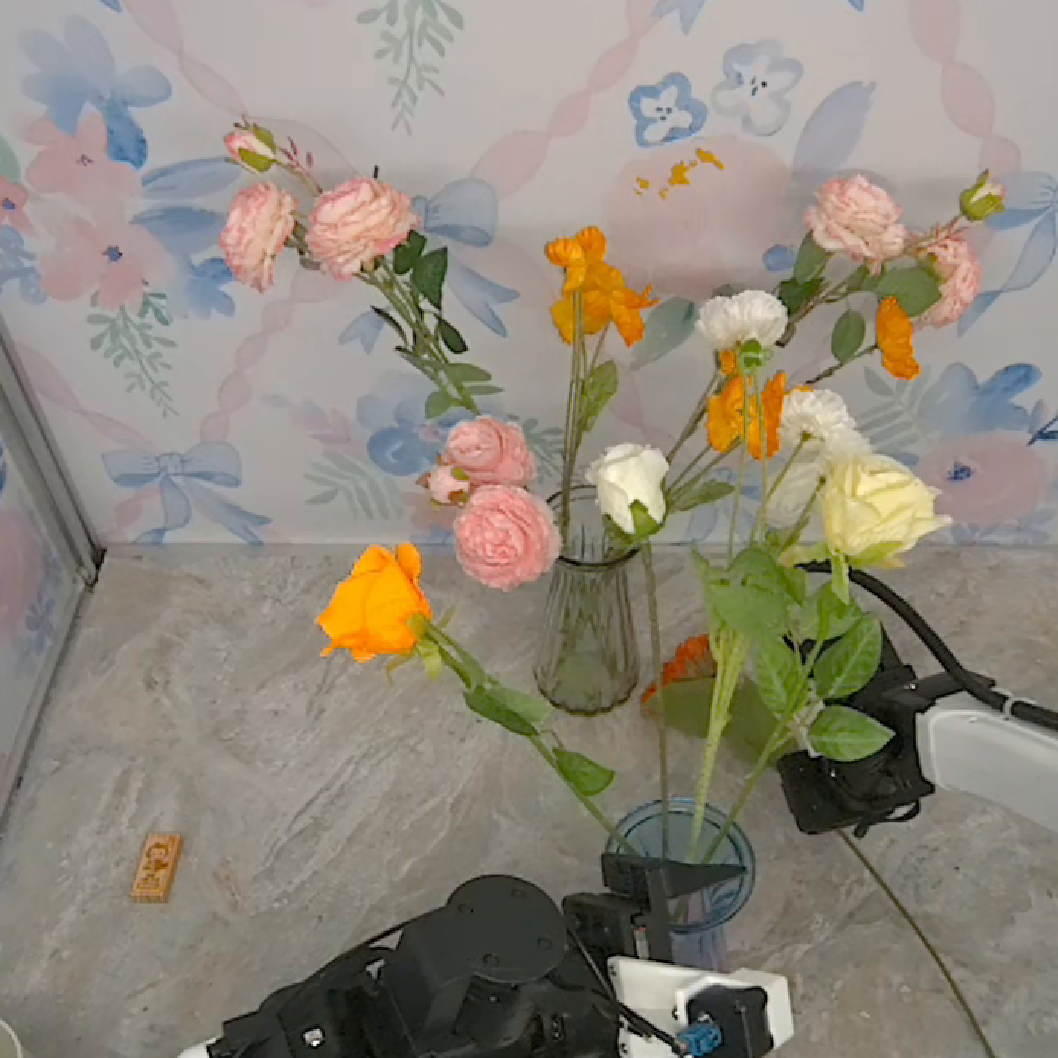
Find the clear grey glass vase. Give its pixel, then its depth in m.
(586, 641), 1.027 m
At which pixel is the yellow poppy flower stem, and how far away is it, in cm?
(592, 301), 86.3 cm
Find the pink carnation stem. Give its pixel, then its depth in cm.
(506, 534), 77.6 cm
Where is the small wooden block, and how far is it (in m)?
(159, 856), 0.987 m
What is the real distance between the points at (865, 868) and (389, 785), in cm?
43.2
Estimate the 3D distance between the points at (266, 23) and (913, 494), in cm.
61.5
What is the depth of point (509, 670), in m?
1.137
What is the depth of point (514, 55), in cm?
88.5
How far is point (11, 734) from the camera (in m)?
1.144
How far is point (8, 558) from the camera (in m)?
1.135
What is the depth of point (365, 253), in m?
0.766
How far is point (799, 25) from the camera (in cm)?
86.4
